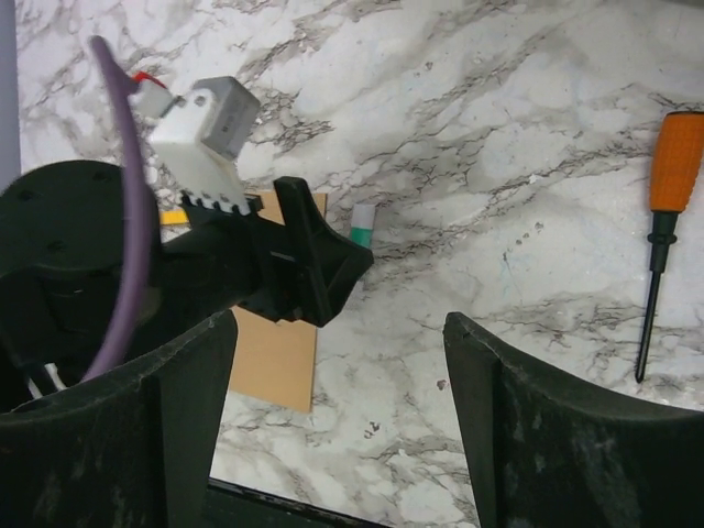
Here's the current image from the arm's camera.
(1) If we only count the gripper's forward direction, how far is the orange-handled screwdriver near (680,140) from the fingertips? Use a full sentence.
Solution: Measured along the approach axis, the fingertips are short of the orange-handled screwdriver near (680,140) by 158 mm.
(2) How much lateral travel brings the tool tip in line with the orange-handled screwdriver near (680,140)? Use a full sentence.
Solution: Centering the tool tip on the orange-handled screwdriver near (680,140) calls for a sideways translation of 217 mm right.
